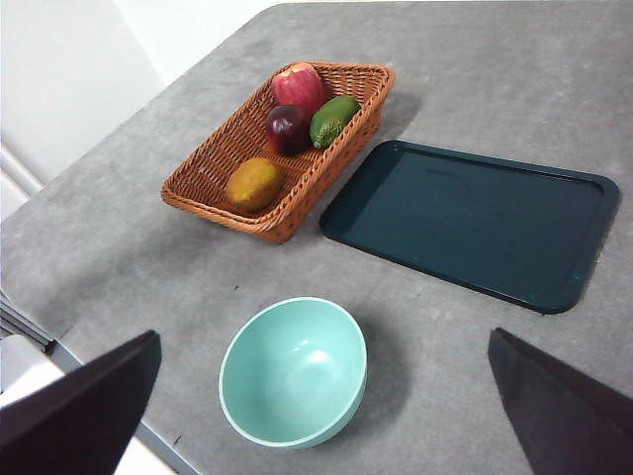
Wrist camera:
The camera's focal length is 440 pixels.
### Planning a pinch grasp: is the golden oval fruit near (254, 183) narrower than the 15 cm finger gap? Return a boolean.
True

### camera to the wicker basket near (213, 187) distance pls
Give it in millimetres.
Around 579 mm.

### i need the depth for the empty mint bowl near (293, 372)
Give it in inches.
15.2 in or so.

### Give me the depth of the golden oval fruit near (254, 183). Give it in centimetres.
The camera is 50.8 cm from the golden oval fruit near (254, 183).

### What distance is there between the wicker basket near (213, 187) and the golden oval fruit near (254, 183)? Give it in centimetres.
They're about 9.6 cm apart.

